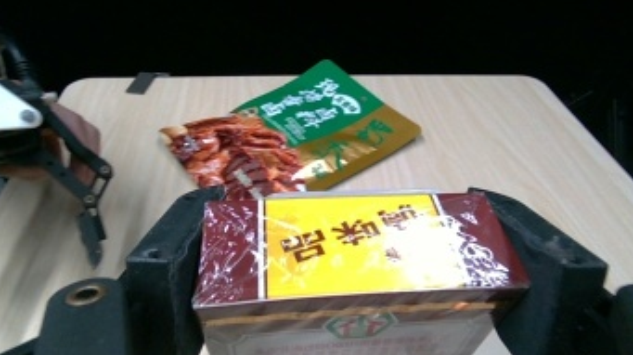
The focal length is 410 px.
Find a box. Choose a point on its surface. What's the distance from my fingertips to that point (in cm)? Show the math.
Where the fingertips would meet: pixel (336, 207), depth ~ 11.2 cm
Box: pixel (357, 289), depth ~ 7.0 cm
Ahead = object depth - fingertip depth = 7.0 - 11.2 = -4.2 cm
Right of the fingertips ~ 0.0 cm
Down from the fingertips ~ 1.2 cm
Straight-line distance = sqrt(ahead**2 + right**2 + down**2) = sqrt((-4.2)**2 + 0.0**2 + 1.2**2) = 4.4 cm
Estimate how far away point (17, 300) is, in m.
0.286
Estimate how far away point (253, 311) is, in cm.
7.0
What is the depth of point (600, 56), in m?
1.139
